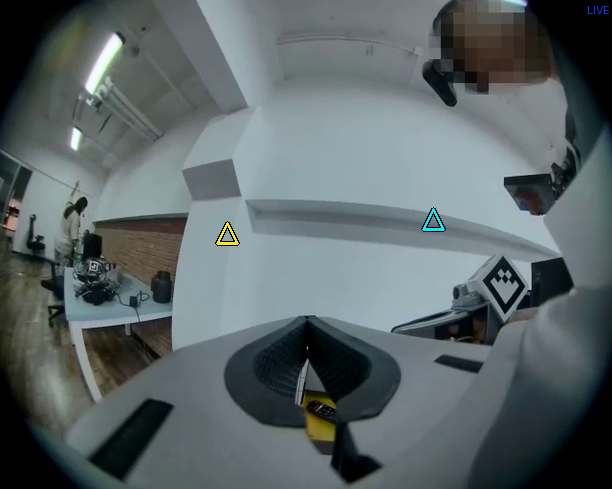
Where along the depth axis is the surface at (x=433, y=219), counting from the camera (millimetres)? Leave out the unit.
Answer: 662
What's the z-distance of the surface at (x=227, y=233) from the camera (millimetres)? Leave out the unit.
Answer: 697
